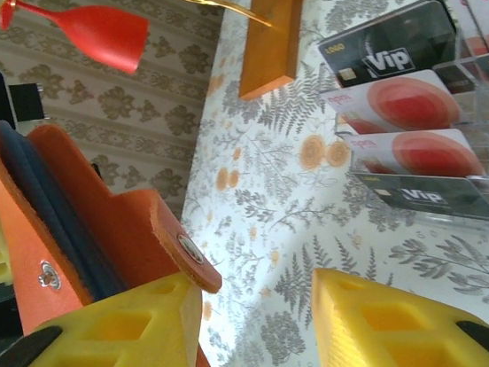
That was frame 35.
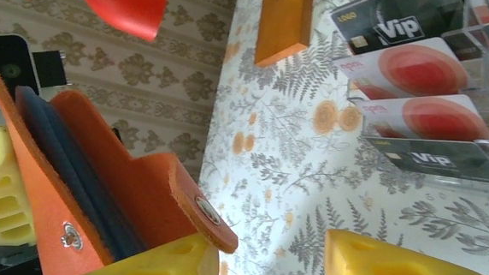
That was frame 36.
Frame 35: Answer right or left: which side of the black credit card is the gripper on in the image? Left.
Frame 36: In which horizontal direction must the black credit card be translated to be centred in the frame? Left.
